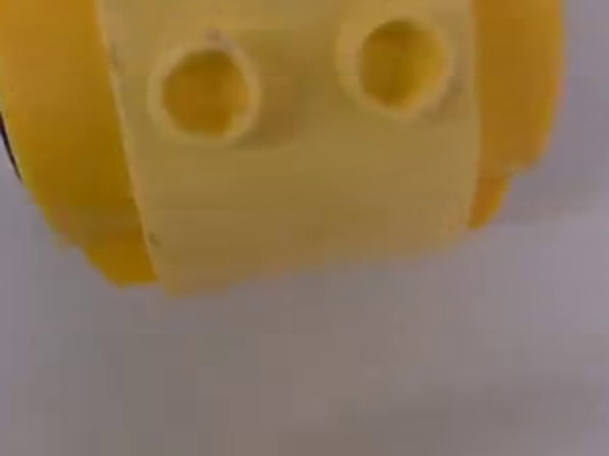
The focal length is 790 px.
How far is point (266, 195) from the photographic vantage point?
7.4 centimetres

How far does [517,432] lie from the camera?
12.9cm

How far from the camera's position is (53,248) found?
111 millimetres

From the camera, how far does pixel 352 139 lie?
7.2 cm

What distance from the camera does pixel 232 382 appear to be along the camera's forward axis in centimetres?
12.1

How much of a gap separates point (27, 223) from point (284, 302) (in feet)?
0.128

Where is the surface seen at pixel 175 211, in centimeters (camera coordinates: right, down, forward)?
(-1.2, -0.1, 7.4)

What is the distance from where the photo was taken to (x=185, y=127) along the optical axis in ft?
0.225

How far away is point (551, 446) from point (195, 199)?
8.6 cm

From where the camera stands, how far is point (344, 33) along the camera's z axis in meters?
0.068

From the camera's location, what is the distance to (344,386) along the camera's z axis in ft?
0.404

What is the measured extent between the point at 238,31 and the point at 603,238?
7.7 centimetres

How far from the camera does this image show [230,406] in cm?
12.2

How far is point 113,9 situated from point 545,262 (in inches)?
3.15

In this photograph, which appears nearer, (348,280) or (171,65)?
(171,65)

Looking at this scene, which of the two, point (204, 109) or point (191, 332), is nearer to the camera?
point (204, 109)

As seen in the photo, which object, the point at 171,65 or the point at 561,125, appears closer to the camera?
the point at 171,65

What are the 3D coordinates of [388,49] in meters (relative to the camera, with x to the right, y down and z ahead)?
(0.007, -0.016, 0.070)

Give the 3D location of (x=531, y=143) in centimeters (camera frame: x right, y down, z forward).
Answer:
(2.4, -0.9, 8.4)

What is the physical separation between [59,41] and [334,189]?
2.8cm
